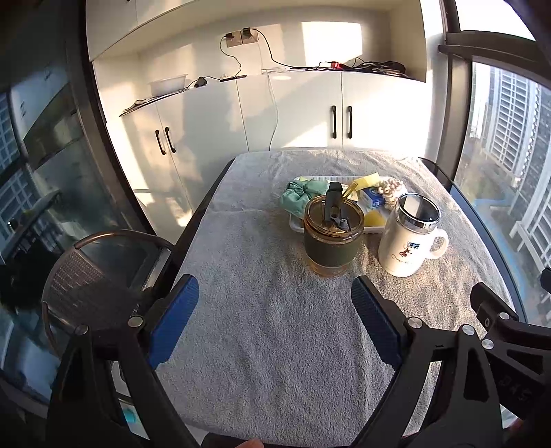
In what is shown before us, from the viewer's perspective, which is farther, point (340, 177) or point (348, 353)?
point (340, 177)

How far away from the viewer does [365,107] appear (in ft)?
2.184

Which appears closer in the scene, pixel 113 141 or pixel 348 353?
pixel 348 353

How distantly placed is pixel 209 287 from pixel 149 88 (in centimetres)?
102.8

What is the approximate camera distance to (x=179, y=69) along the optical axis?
3.056ft

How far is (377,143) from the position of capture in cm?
75.2

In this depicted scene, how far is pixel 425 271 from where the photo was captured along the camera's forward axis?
0.304 meters

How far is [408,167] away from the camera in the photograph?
57.9cm

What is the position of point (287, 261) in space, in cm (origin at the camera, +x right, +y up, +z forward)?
(2.5, -7.3, 37.3)

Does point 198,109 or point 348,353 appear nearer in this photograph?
point 348,353

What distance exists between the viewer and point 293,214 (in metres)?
0.395

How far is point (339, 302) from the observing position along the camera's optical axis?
0.980 feet

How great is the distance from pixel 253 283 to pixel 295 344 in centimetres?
12.7

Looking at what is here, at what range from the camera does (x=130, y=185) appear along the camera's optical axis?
105.0 centimetres

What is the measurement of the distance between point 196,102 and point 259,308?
0.793 metres

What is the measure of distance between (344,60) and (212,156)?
0.854 metres

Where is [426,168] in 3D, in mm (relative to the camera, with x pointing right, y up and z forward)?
(522, 177, 576)
